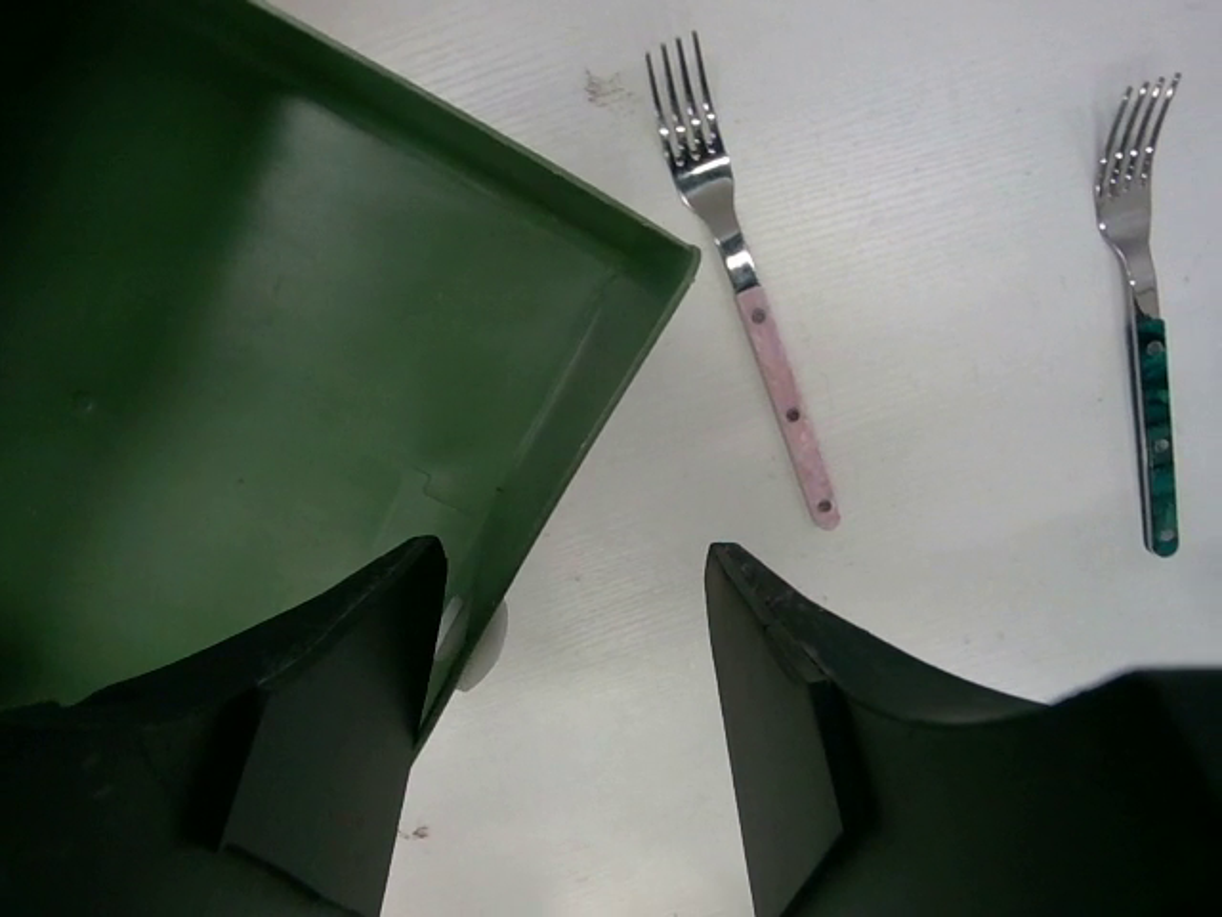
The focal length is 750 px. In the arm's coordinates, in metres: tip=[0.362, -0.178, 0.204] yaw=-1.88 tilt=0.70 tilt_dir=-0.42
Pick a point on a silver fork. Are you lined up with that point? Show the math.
Silver fork: at (694, 148)
Spot straight below the gripper: (554, 431)
Offset right in the image: about 0.058 m
Offset up in the image: about 0.118 m
Image right, in the arm's axes = (cos(yaw), sin(yaw)) = (cos(-1.88), sin(-1.88)) = (-0.304, -0.953)
Image up, in the arm's axes = (-sin(yaw), cos(yaw)) = (0.953, -0.304)
Move = offset right * image right + offset up * image up = 0.058 * (-0.304, -0.953) + 0.118 * (0.953, -0.304) = (0.095, -0.091) m
Target = tip + move = (0.362, -0.178) + (0.095, -0.091) = (0.457, -0.269) m
Distance to move = sqrt(0.095^2 + (-0.091)^2) = 0.132 m
Lined up (within 0.02 m)? 0.132 >= 0.02, so no
